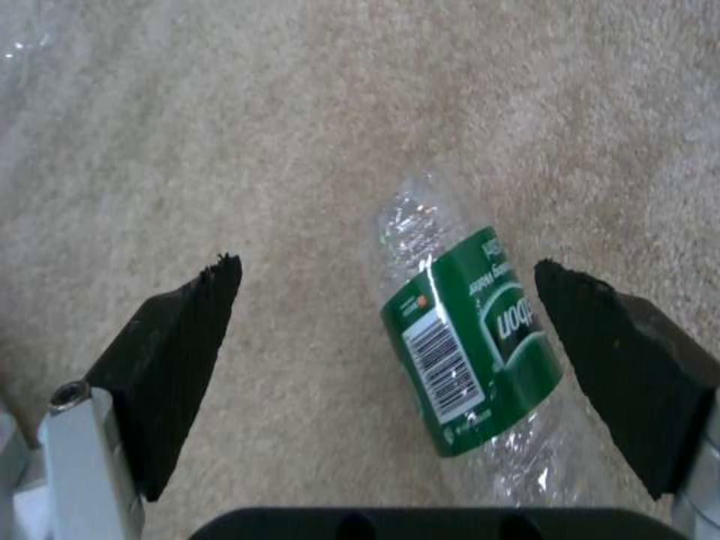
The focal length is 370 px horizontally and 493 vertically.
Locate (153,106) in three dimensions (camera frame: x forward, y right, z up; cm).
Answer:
(26.1, -15.0, 8.9)

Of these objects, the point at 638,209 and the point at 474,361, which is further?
the point at 638,209

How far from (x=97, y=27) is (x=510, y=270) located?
33.8cm

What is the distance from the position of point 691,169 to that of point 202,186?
0.28m

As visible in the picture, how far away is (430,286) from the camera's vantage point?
0.13 meters

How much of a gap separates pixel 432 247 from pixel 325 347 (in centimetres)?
8.9

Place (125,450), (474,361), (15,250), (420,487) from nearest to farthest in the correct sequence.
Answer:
1. (125,450)
2. (474,361)
3. (420,487)
4. (15,250)

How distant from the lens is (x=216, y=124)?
24.6cm

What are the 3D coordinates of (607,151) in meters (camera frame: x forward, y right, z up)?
(0.193, 0.131, 0.048)

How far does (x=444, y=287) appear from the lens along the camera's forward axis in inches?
5.22

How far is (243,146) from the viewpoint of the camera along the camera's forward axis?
9.39 inches

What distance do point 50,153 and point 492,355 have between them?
0.33m

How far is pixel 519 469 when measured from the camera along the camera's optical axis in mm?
132

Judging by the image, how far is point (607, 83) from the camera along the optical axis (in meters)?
0.20

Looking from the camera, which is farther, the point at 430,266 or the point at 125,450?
the point at 430,266

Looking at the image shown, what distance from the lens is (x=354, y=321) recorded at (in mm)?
203

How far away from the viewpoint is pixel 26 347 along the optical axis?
244mm
